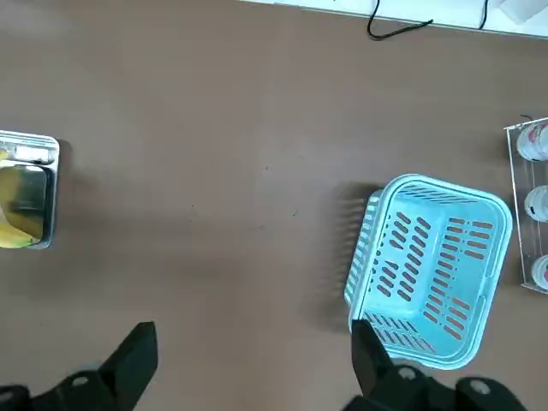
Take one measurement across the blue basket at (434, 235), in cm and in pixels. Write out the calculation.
True span ~ 26.6 cm
Opposite edges: (402, 357), (448, 183)
Span in pixels = sqrt((448 - 402)**2 + (357 - 183)**2) = 180 px
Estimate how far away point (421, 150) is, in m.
0.64
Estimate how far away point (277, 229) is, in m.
0.63
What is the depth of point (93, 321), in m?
0.63
